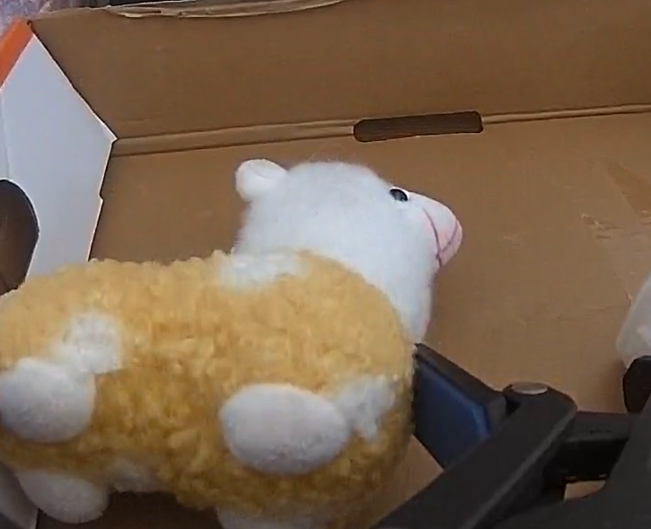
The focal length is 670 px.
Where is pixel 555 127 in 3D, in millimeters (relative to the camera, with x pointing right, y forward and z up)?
(106, 287, 58)

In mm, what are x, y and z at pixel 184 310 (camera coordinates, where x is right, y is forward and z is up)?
(-27, 126, -9)

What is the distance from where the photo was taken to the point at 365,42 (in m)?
0.25

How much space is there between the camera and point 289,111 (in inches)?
10.71

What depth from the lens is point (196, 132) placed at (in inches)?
10.95

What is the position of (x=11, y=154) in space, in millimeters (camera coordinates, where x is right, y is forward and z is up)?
(-102, 200, 35)

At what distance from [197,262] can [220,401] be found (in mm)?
33

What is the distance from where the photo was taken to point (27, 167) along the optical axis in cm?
20.8

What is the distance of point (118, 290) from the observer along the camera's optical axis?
0.13 m

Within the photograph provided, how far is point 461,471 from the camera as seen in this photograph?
81 millimetres

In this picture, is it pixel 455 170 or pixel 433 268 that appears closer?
pixel 433 268

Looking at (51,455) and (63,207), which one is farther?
(63,207)

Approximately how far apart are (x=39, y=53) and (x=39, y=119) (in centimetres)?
3.3

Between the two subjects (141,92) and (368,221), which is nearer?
(368,221)

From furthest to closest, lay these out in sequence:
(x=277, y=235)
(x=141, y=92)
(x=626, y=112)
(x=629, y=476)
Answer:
1. (x=626, y=112)
2. (x=141, y=92)
3. (x=277, y=235)
4. (x=629, y=476)

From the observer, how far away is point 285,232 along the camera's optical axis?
166 mm

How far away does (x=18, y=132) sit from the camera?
207mm

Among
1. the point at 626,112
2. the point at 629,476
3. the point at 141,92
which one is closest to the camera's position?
the point at 629,476

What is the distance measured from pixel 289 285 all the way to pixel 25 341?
5.3 cm

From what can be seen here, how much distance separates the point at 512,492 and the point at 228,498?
63mm

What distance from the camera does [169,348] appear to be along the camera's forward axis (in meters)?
0.12

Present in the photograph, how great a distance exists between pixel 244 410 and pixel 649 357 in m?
0.11

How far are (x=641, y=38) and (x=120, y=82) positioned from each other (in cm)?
22.7
